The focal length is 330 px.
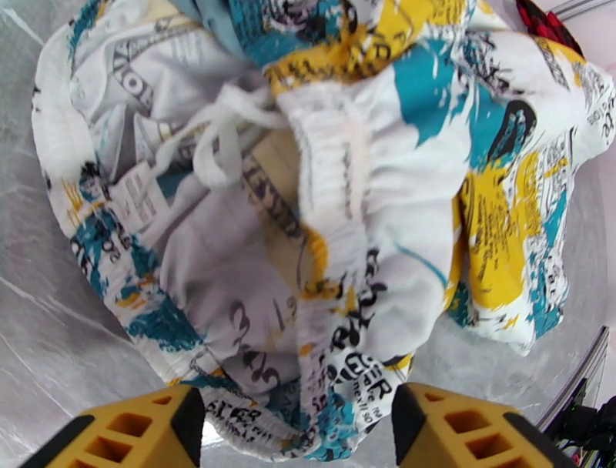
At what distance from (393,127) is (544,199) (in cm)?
17.1

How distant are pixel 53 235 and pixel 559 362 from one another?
0.517m

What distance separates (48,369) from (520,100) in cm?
27.8

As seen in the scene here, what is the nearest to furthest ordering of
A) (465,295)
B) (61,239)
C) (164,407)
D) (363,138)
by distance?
(164,407) → (363,138) → (61,239) → (465,295)

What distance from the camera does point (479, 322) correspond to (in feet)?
0.507

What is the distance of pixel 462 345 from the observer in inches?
8.20

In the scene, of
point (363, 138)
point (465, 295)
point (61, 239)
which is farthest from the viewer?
point (465, 295)

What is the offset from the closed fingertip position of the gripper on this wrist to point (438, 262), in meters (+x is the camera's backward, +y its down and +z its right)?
(-0.019, -0.041, 0.047)

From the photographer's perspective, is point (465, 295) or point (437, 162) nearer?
point (437, 162)

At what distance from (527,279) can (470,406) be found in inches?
5.01

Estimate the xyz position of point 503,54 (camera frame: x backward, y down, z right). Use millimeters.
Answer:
(-134, -110, 119)

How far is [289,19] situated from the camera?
107 mm

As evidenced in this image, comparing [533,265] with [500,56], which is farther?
[533,265]

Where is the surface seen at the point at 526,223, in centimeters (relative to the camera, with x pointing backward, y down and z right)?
(-16.6, -1.1, 14.2)

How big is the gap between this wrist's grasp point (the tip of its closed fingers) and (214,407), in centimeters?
4.4

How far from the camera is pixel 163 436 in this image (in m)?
0.060

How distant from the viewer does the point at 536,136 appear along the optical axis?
136 mm

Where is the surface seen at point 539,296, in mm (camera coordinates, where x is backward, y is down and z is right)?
(-235, 52, 223)

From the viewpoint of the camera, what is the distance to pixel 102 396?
0.403 feet

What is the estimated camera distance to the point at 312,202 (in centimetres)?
9.3

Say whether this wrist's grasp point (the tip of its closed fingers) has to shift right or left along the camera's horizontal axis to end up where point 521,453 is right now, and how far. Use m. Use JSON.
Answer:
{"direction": "right", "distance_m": 0.045}

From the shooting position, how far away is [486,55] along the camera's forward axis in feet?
0.438

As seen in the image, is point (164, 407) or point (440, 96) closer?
point (164, 407)

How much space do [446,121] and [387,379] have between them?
9.7cm

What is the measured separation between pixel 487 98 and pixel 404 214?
79 mm

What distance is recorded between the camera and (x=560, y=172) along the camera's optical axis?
0.189 meters

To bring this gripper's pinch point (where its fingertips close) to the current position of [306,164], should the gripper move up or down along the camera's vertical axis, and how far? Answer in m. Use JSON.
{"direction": "up", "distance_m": 0.070}
